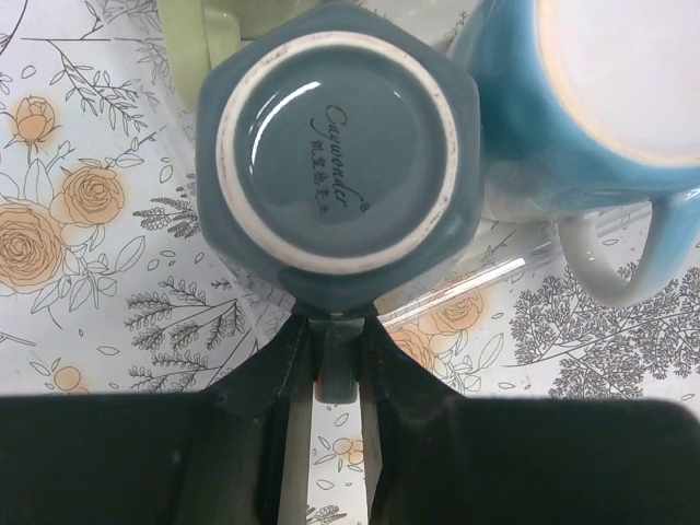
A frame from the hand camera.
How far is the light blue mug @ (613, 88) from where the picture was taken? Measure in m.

0.10 meters

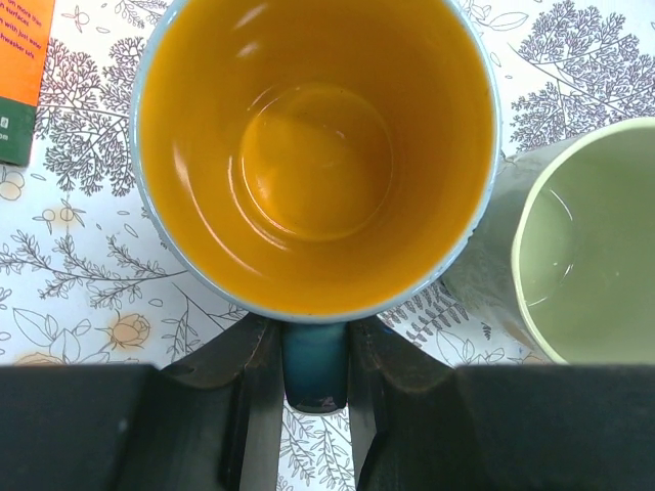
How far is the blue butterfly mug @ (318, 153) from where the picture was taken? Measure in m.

0.14 meters

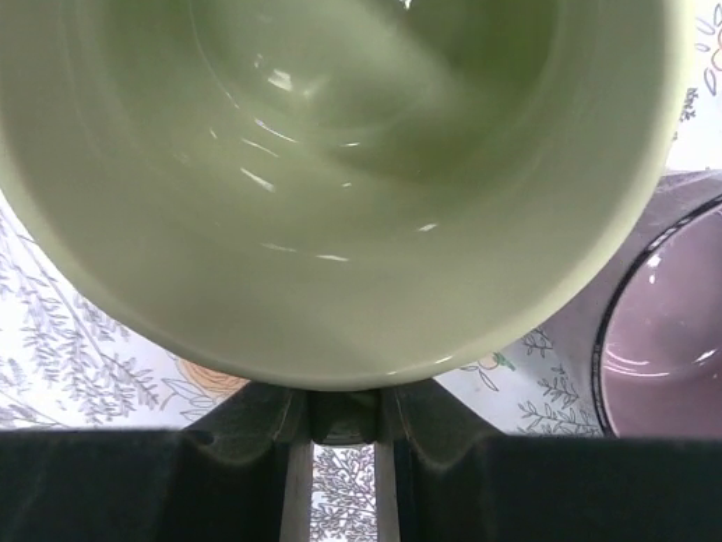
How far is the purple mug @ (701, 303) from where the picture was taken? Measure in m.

0.21 meters

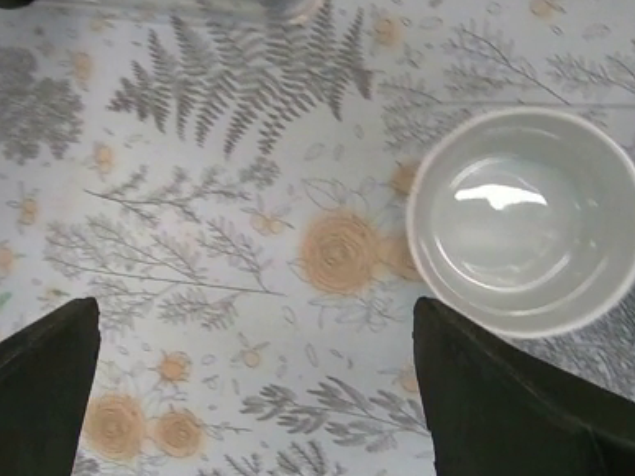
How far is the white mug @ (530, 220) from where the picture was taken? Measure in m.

0.33 meters

